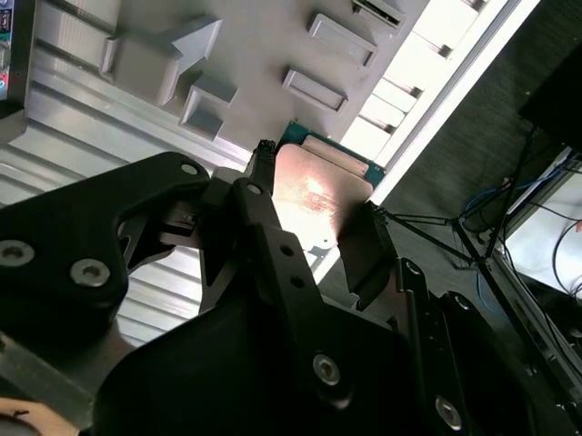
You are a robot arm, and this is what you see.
[request] I want to know how far point (105, 299) is from the camera.
[reply] 2.4 inches
[request] Based on this photo, what's the distance between point (581, 314) and point (545, 58)?
[reply] 46.7 inches
[request] 8 inches — is point (33, 80) closer than that to the camera?
[reply] no
[request] is point (186, 92) nearer to camera compared to point (163, 90)
[reply] no
